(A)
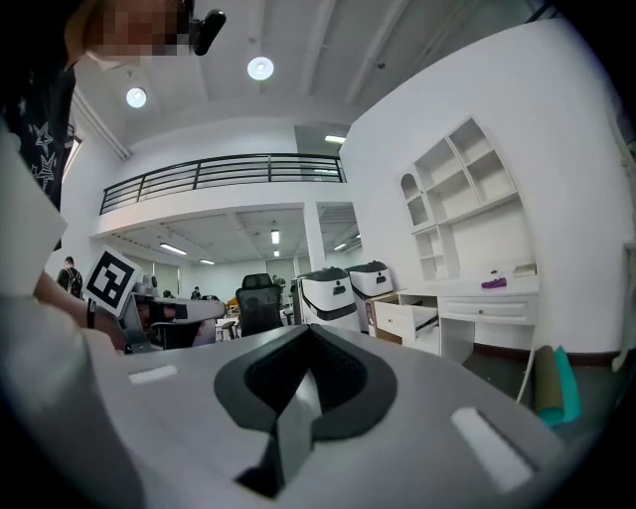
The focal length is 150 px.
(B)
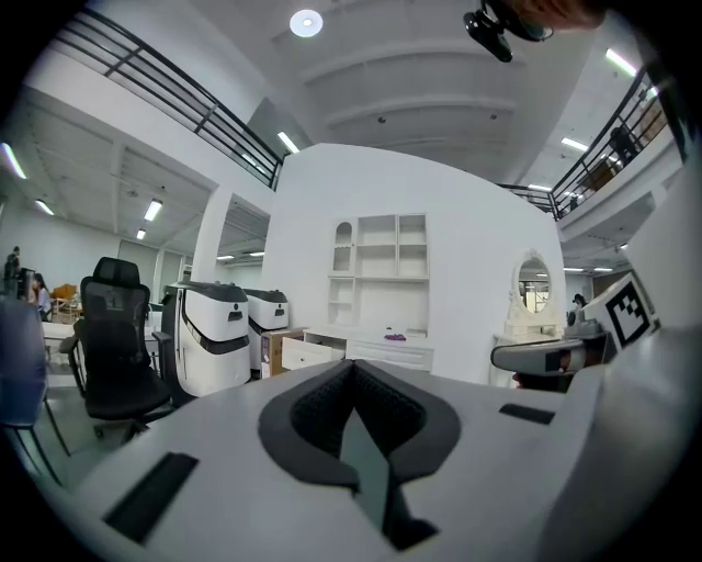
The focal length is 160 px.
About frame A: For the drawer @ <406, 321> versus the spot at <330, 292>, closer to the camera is the drawer @ <406, 321>.
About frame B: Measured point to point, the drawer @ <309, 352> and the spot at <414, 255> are 4.4 ft apart.
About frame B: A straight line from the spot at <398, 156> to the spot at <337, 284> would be 6.2 ft long.
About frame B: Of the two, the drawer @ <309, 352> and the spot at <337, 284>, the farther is the spot at <337, 284>.
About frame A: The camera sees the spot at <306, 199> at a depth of 8.5 ft.
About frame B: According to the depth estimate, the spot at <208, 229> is 5.2 ft from the camera.
